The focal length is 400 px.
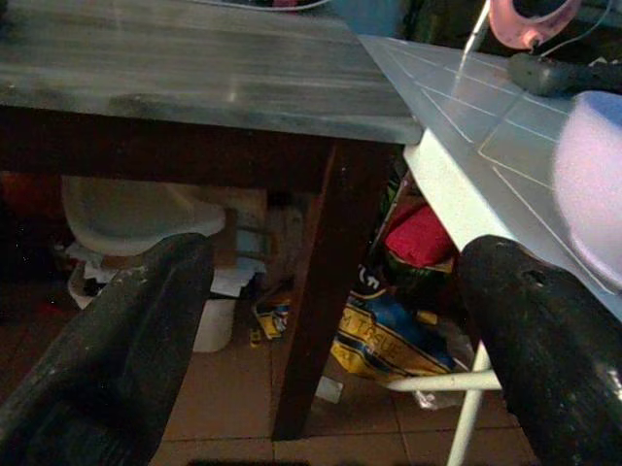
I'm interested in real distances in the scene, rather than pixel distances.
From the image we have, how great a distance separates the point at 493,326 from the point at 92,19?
1.678 ft

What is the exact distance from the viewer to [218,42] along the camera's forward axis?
1.416ft

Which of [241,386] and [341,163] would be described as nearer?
[341,163]

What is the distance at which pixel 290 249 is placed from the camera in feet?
2.869

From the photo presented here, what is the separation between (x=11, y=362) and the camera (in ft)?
2.507

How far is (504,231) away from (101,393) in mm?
217

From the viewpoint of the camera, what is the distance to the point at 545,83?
44.1cm

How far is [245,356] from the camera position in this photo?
2.852 ft

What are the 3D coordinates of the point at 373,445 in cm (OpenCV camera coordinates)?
(11.9, 43.2, 79.5)

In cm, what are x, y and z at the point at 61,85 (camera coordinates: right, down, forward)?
(-18.5, -10.7, 28.7)

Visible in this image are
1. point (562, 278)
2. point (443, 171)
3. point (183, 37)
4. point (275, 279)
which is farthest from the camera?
point (275, 279)

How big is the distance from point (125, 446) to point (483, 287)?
0.076 m

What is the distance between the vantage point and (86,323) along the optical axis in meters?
0.062

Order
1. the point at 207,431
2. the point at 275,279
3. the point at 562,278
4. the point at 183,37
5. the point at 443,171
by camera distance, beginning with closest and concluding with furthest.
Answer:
the point at 562,278 < the point at 443,171 < the point at 183,37 < the point at 207,431 < the point at 275,279

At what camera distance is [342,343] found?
0.848m

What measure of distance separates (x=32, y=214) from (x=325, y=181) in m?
0.783

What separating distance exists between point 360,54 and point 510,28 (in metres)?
0.215

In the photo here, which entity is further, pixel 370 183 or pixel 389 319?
pixel 389 319

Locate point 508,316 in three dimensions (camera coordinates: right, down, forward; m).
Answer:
(0.039, 0.017, 0.078)

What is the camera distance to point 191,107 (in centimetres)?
29.9

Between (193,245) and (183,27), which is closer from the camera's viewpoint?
(193,245)

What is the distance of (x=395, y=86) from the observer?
405 millimetres

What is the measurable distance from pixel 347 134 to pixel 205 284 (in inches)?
10.13
